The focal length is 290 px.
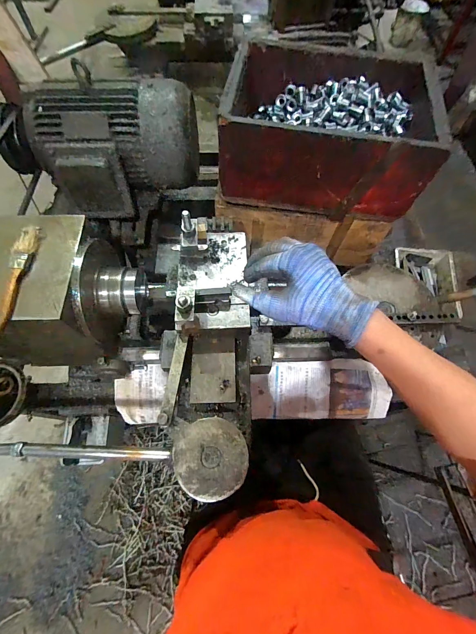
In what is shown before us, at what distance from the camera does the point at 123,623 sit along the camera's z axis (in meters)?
0.97

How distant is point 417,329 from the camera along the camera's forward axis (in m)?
0.49

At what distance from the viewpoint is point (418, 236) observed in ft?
2.52

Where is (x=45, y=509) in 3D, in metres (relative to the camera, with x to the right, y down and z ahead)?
(-0.728, 0.730, 1.097)

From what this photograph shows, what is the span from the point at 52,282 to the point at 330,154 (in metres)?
0.43

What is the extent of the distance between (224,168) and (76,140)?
10.68 inches

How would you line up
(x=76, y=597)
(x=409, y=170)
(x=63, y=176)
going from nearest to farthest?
1. (x=409, y=170)
2. (x=63, y=176)
3. (x=76, y=597)

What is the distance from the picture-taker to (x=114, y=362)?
1.577 feet

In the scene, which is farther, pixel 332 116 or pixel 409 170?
pixel 332 116

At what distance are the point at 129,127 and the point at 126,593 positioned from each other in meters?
1.40

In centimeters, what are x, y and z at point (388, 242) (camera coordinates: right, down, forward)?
(38.1, -18.9, 73.3)

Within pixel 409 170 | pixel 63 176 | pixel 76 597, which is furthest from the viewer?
pixel 76 597

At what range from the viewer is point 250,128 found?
0.43m

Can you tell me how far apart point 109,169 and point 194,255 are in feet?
0.75

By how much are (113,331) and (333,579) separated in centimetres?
41.9

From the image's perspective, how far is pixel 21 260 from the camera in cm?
34.8

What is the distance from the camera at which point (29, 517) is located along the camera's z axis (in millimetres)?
1112

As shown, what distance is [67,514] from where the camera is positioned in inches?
43.34

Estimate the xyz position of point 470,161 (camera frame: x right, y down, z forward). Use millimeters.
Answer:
(1535, -1027, 1919)

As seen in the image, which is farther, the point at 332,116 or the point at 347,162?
the point at 332,116

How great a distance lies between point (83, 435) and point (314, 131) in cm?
69.4

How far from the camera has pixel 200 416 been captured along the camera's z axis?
433 mm

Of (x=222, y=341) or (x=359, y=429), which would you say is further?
(x=359, y=429)
